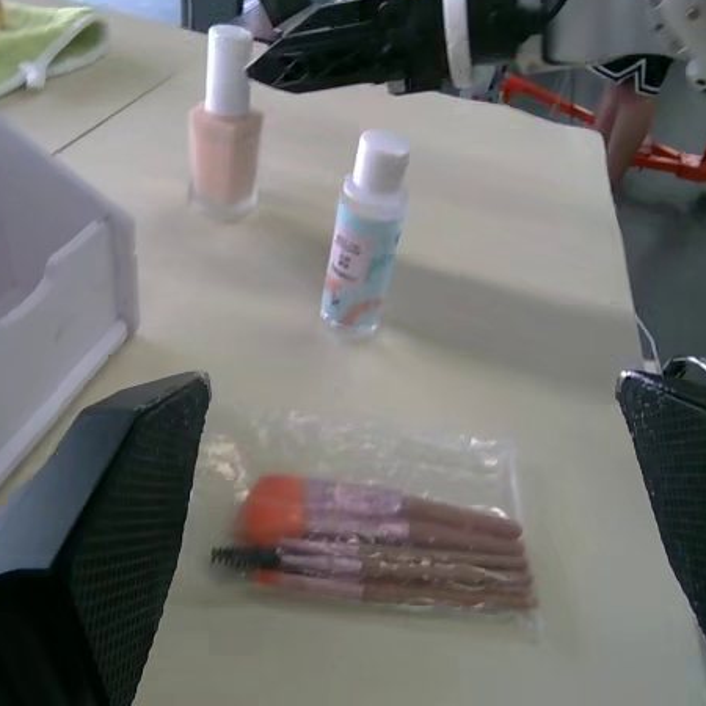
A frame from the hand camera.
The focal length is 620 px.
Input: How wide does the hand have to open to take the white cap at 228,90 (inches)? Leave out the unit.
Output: 0.8
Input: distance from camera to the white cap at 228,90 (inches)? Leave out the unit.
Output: 13.4
